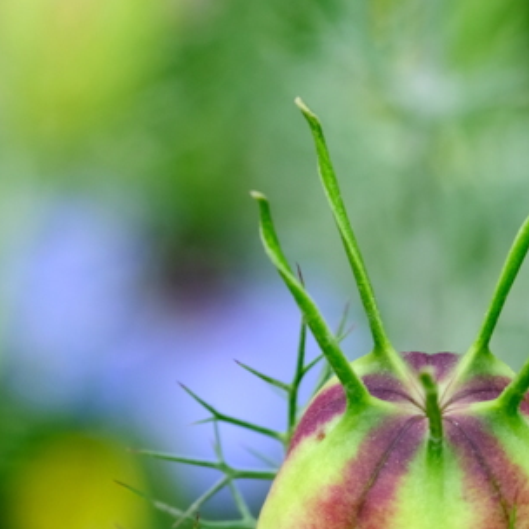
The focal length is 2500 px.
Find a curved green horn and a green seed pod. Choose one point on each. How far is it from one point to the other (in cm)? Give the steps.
Curved green horn: at (347, 235), depth ≈ 16.8 cm
Green seed pod: at (427, 519), depth ≈ 17.8 cm
Offset across the image ≈ 2.0 cm
Depth offset = 17.8 - 16.8 = 1.0 cm
Straight-line distance = √(offset across the image² + depth offset²) = √(2.0² + 1.0²) = 2.2 cm
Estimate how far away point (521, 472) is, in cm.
17.8
